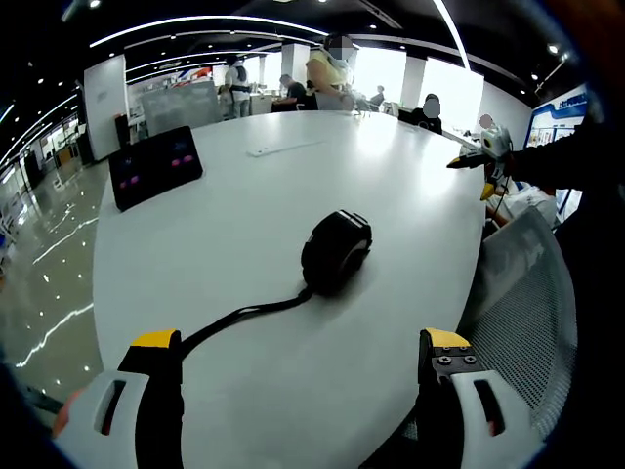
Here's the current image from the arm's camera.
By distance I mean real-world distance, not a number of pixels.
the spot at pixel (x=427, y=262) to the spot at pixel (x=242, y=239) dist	29.7 cm.
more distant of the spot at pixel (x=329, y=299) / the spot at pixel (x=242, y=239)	The spot at pixel (x=242, y=239).
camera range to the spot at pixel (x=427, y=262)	29.9 cm.
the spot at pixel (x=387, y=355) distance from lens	18.9 cm.
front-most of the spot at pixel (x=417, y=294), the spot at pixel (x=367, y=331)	The spot at pixel (x=367, y=331).
